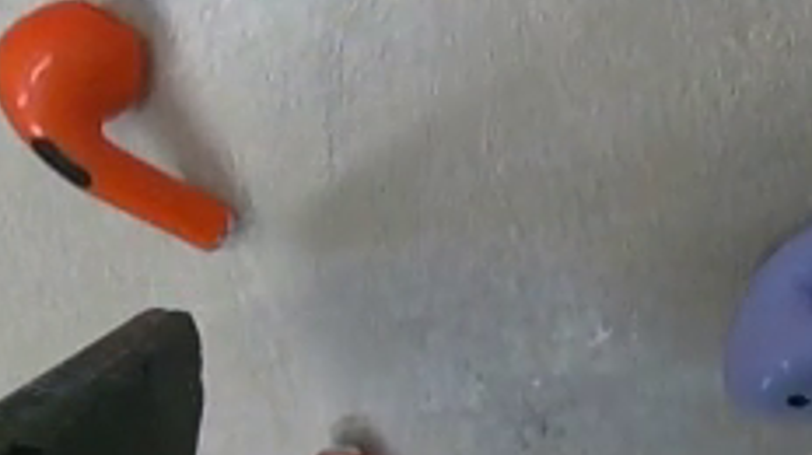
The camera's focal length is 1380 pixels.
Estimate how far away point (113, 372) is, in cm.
12.2
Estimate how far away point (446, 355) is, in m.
0.165
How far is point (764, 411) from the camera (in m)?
0.156
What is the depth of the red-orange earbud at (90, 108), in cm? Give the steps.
True span: about 2.6 cm
Endpoints: (40, 8), (147, 221)
Span in the image = sqrt((147 - 40)^2 + (221 - 8)^2) = 238 px
Depth = focal length * true span / span in the image = 1380 * 2.6 / 238 = 15.1 cm
